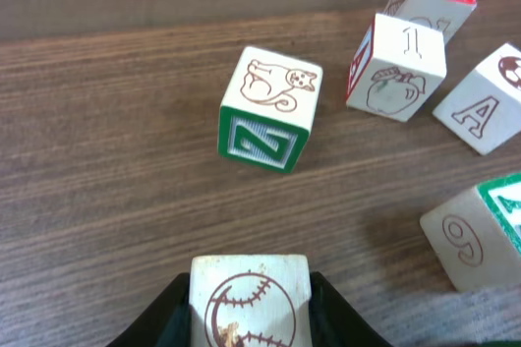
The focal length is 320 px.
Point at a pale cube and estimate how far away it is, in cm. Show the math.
Pixel: (250, 289)
Opposite edges: (190, 304), (308, 304)
Size in pixels = 308 − 190 = 118 px
Actual size ≈ 3.0 cm
Depth = focal length × actual size / size in pixels = 320 × 3.0 / 118 = 8.1 cm
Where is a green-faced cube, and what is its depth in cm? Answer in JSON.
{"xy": [272, 93], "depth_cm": 10.6}
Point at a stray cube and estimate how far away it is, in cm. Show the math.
Pixel: (399, 63)
Opposite edges: (385, 116), (411, 23)
Size in pixels = √((411 − 385)² + (116 − 23)²) = 97 px
Actual size ≈ 4.0 cm
Depth = focal length × actual size / size in pixels = 320 × 4.0 / 97 = 13.2 cm
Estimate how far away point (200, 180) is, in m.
0.122
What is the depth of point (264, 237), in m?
0.115
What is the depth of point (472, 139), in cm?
14.3
